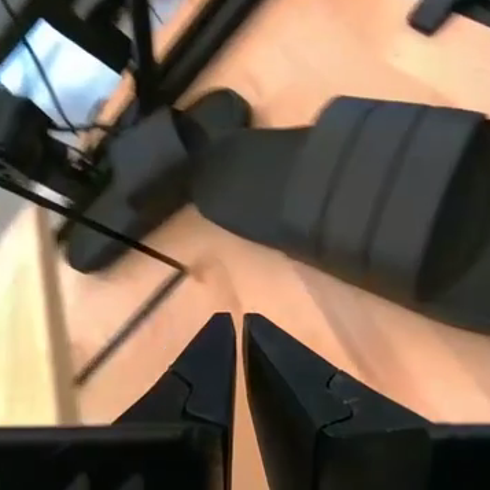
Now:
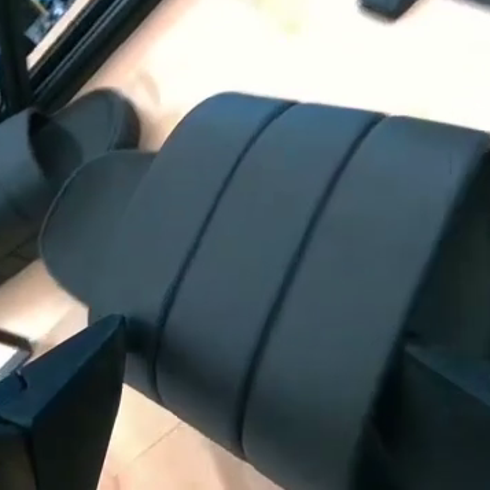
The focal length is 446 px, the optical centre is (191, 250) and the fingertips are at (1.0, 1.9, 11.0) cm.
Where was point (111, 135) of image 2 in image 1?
[234, 121]
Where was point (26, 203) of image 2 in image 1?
[177, 173]
